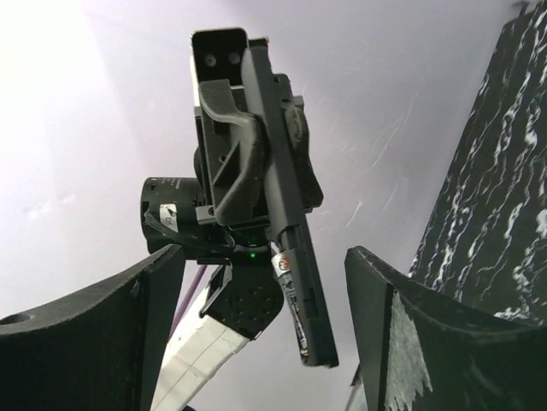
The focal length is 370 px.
Q1. The spot at [162, 252] or the spot at [544, 85], farther from camera?
A1. spot at [544, 85]

Q2. Which is closer to the camera if you compare the spot at [266, 253] and the spot at [288, 367]?
A2. spot at [266, 253]

Q3. Is the separation between the spot at [371, 102] and the camera under 200 centimetres? Answer yes or no.
A3. Yes

Q4. How far off is the spot at [324, 166] from whoever took this picture? Report lengths in cm. A rough figure will do.
A4. 71

